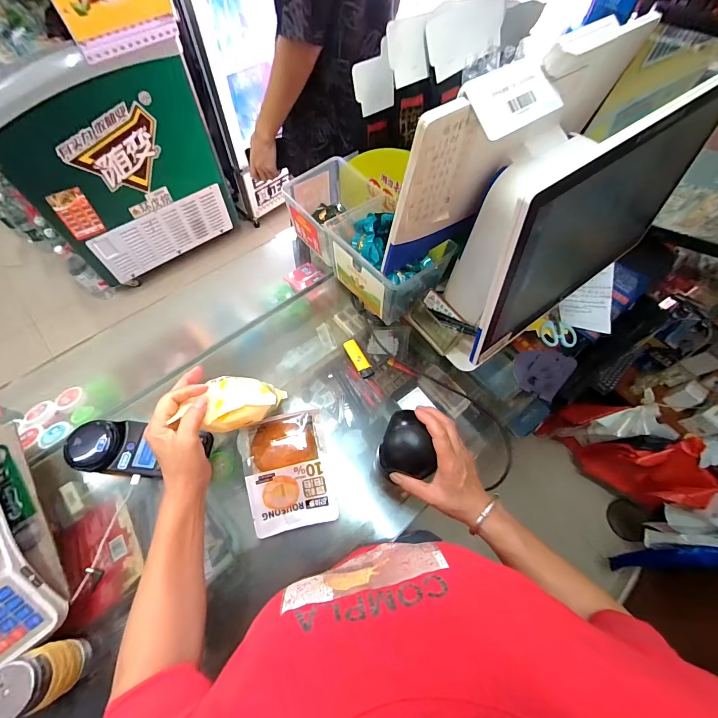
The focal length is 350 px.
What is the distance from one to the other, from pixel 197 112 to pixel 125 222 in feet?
1.75

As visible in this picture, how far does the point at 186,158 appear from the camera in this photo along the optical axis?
141.1 cm

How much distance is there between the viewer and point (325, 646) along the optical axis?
239 mm

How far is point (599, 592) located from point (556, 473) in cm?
113.3

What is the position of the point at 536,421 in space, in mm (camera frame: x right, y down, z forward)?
(638, 225, 1238)

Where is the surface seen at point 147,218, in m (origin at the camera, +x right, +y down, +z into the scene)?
(-0.914, -0.607, 1.489)

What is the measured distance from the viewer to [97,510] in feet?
2.02

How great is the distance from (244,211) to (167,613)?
1877 millimetres

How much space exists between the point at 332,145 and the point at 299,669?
1013mm

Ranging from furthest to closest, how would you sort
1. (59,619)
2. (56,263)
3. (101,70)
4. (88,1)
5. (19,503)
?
(56,263) → (101,70) → (88,1) → (19,503) → (59,619)

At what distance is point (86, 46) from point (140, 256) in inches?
30.24

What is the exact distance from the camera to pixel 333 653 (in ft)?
0.76

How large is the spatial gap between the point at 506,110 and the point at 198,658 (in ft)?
2.05

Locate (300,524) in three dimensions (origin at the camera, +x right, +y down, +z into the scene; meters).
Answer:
(-0.083, 0.235, 0.489)

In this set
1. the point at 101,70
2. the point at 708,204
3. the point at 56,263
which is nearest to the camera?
the point at 708,204

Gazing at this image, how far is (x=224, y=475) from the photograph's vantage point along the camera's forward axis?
663 millimetres

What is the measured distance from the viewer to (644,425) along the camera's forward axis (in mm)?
1076

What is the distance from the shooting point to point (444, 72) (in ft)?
1.76

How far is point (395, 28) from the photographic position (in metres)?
0.47

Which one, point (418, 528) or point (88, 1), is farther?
point (88, 1)

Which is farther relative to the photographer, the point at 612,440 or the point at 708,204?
the point at 612,440

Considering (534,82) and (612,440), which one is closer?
(534,82)

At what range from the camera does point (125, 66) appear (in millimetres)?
1105
